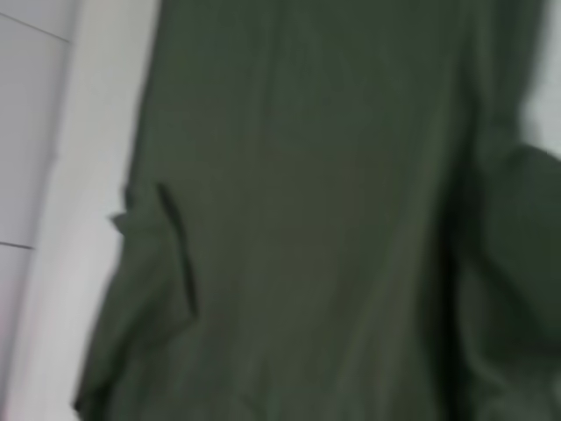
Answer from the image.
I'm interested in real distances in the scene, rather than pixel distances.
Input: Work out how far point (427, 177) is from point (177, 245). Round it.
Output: 12 inches
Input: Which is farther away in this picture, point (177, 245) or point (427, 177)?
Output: point (177, 245)
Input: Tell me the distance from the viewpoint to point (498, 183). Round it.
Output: 12 inches
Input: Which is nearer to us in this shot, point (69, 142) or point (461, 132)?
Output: point (461, 132)
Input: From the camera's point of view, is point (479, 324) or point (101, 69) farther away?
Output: point (101, 69)
